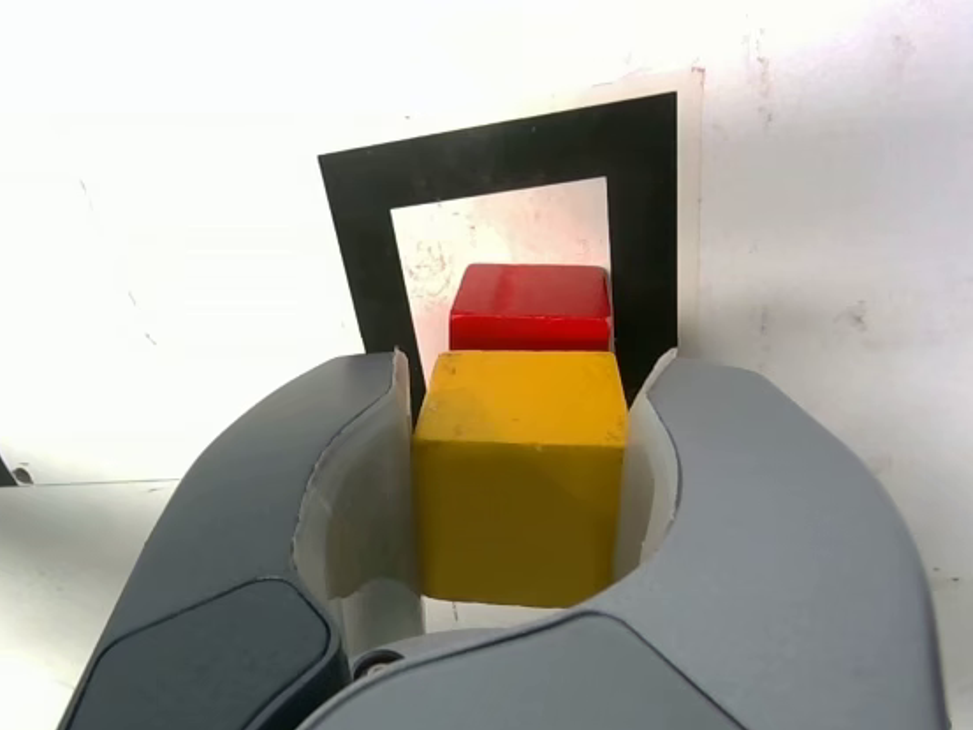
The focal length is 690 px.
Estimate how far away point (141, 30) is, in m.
0.189
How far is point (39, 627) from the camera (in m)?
0.347
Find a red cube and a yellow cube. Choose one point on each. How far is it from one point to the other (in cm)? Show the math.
Red cube: at (512, 306), depth ≈ 17.4 cm
Yellow cube: at (521, 430), depth ≈ 12.5 cm
Gap across the image ≈ 3.1 cm
Depth gap = 17.4 - 12.5 = 4.9 cm
Distance = sqrt(gap across the image^2 + depth gap^2) = sqrt(3.1^2 + 4.9^2) = 5.8 cm
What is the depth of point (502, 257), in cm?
20.3
